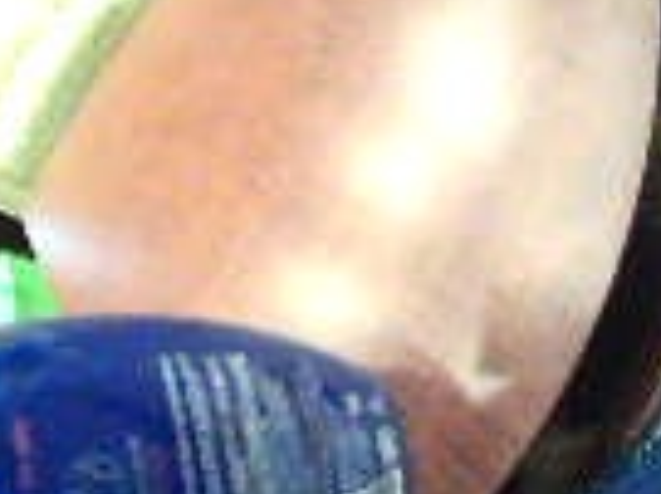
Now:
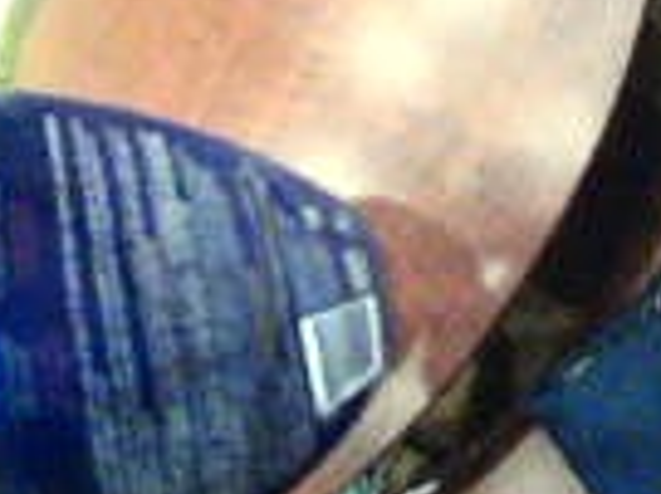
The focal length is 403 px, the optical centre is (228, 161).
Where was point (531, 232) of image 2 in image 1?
[541, 392]
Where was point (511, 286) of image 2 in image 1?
[521, 444]
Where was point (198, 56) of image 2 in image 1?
[229, 214]
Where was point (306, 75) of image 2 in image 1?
[328, 248]
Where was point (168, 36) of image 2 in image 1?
[192, 191]
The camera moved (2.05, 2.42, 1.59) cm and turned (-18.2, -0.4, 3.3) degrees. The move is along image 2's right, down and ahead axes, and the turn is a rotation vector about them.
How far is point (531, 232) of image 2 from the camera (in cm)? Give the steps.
Same point in image 1: (541, 392)
Lens distortion: too large to triangulate
Estimated depth ≈ 14.0 cm
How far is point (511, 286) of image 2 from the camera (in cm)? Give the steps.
Same point in image 1: (521, 444)
Lens distortion: too large to triangulate
Estimated depth ≈ 14.0 cm
